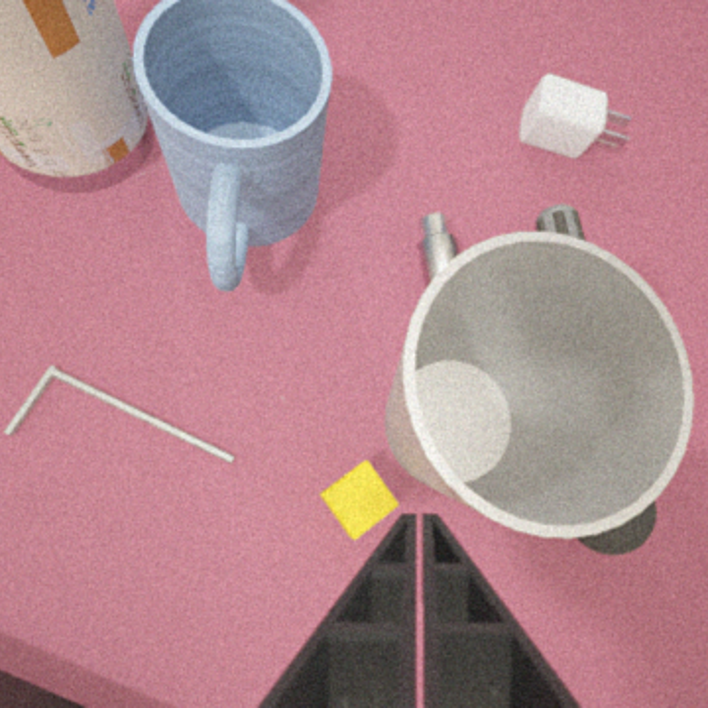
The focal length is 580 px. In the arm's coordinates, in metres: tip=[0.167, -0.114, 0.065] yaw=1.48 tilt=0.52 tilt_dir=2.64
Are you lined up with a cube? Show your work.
Cube: at (358, 500)
Where the gripper would land: (356, 521)
Error right in the picture ≈ 0.001 m
Error up in the picture ≈ 0.008 m
Picture right, in the arm's axes = (cos(yaw), sin(yaw)) = (cos(1.48), sin(1.48)) = (0.091, 0.996)
Picture up, in the arm's axes = (-sin(yaw), cos(yaw)) = (-0.996, 0.091)
Move = error right · picture right + error up · picture up = 0.001 · (0.091, 0.996) + 0.008 · (-0.996, 0.091) = (-0.008, 0.002) m
Goal = tip + move = (0.167, -0.114) + (-0.008, 0.002) = (0.159, -0.112) m
Distance to move = √((-0.008)² + 0.002²) = 0.008 m
Lined up (within 0.02 m)? 0.008 < 0.02, so yes
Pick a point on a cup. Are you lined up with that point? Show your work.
Cup: at (541, 386)
Where the gripper would land: (356, 521)
Error right in the picture ≈ 0.077 m
Error up in the picture ≈ 0.056 m
Picture right, in the arm's axes = (cos(yaw), sin(yaw)) = (cos(1.48), sin(1.48)) = (0.091, 0.996)
Picture up, in the arm's axes = (-sin(yaw), cos(yaw)) = (-0.996, 0.091)
Move = error right · picture right + error up · picture up = 0.077 · (0.091, 0.996) + 0.056 · (-0.996, 0.091) = (-0.049, 0.082) m
Goal = tip + move = (0.167, -0.114) + (-0.049, 0.082) = (0.118, -0.032) m
Distance to move = √((-0.049)² + 0.082²) = 0.096 m
Lined up (within 0.02 m)? 0.096 ≥ 0.02, so no
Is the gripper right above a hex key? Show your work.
Hex key: at (115, 404)
Where the gripper would land: (356, 521)
Error right in the picture ≈ -0.100 m
Error up in the picture ≈ 0.046 m
Picture right, in the arm's axes = (cos(yaw), sin(yaw)) = (cos(1.48), sin(1.48)) = (0.091, 0.996)
Picture up, in the arm's axes = (-sin(yaw), cos(yaw)) = (-0.996, 0.091)
Move = error right · picture right + error up · picture up = -0.100 · (0.091, 0.996) + 0.046 · (-0.996, 0.091) = (-0.055, -0.095) m
Goal = tip + move = (0.167, -0.114) + (-0.055, -0.095) = (0.112, -0.209) m
Distance to move = √((-0.055)² + (-0.095)²) = 0.110 m
Lined up (within 0.02 m)? 0.110 ≥ 0.02, so no
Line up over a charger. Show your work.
Charger: at (569, 118)
Where the gripper would land: (356, 521)
Error right in the picture ≈ 0.103 m
Error up in the picture ≈ 0.195 m
Picture right, in the arm's axes = (cos(yaw), sin(yaw)) = (cos(1.48), sin(1.48)) = (0.091, 0.996)
Picture up, in the arm's axes = (-sin(yaw), cos(yaw)) = (-0.996, 0.091)
Move = error right · picture right + error up · picture up = 0.103 · (0.091, 0.996) + 0.195 · (-0.996, 0.091) = (-0.185, 0.120) m
Goal = tip + move = (0.167, -0.114) + (-0.185, 0.120) = (-0.018, 0.006) m
Distance to move = √((-0.185)² + 0.120²) = 0.221 m
Lined up before moving (within 0.02 m)? 0.221 ≥ 0.02, so no
